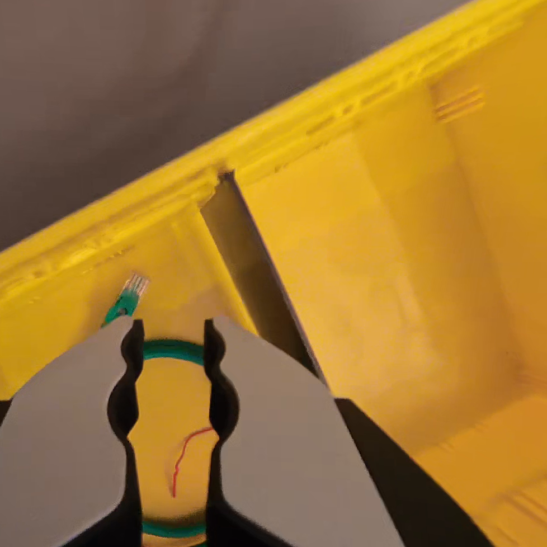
Prompt: Which object has the greater depth, the spot at [70, 54] or the spot at [460, 136]?
Response: the spot at [460, 136]

Prompt: Give an estimate of the distance between the spot at [409, 421] and the spot at [262, 34].
Response: 8.7 inches

Prompt: Quick one: depth of the spot at [262, 34]?
Response: 9.5 inches

Prompt: How far into the scene is the spot at [409, 421], counting from the camera?
Response: 10.9 inches

Prompt: What's the depth to the spot at [235, 27]?
Response: 9.3 inches

